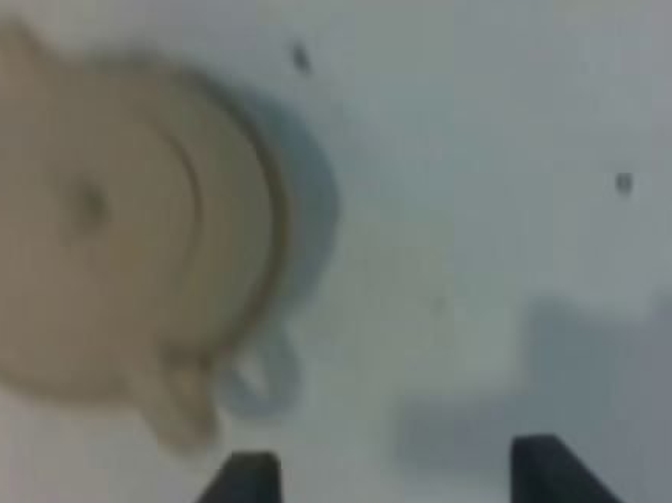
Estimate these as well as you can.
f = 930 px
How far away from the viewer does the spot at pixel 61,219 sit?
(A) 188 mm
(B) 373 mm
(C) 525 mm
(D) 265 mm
(D)
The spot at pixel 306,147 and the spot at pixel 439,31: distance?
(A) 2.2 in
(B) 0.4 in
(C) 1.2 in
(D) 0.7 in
(A)
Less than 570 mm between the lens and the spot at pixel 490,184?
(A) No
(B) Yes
(B)
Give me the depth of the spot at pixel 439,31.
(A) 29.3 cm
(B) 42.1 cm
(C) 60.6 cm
(A)
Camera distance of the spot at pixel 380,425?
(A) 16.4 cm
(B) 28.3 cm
(B)
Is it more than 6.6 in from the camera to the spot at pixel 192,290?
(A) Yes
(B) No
(A)
